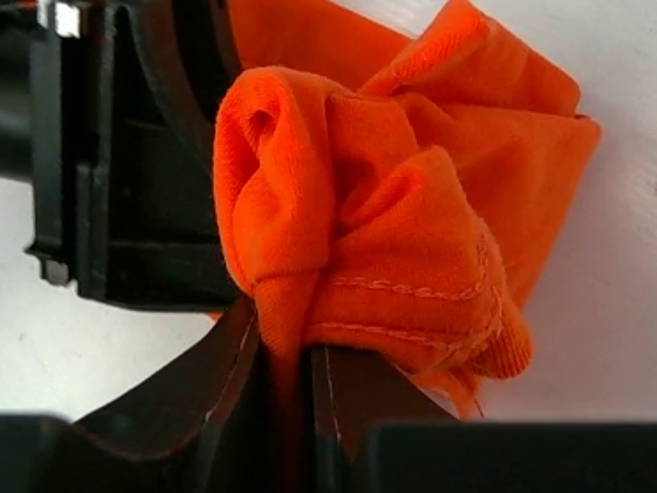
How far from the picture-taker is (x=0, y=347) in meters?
0.451

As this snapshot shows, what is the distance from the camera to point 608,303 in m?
0.246

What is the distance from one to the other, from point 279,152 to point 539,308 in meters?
0.175

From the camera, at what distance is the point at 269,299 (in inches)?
4.27

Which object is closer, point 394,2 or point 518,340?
point 518,340

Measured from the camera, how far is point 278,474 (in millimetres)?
104

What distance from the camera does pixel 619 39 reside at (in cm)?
24.3

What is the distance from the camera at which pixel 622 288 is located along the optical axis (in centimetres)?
24.4

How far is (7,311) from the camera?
1.468 ft

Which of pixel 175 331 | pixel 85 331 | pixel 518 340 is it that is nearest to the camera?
pixel 518 340

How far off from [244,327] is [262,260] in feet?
0.037

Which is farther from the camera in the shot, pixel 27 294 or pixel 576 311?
pixel 27 294

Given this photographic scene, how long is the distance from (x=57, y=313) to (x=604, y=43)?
33.5cm

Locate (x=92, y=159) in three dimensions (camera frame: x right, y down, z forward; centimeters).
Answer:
(-7.3, -2.7, 21.3)

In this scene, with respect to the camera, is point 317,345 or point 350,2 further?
point 350,2

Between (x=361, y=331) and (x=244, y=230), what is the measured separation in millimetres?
25

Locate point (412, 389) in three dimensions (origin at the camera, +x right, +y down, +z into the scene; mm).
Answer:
(11, 18, 88)

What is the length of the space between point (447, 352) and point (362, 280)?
1.9 cm

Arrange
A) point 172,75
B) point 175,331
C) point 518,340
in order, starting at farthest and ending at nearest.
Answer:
point 175,331
point 172,75
point 518,340

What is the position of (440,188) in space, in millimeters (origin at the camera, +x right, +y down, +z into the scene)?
(18, -10, 113)

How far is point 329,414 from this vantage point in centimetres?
7.9

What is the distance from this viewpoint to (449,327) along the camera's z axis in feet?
0.369
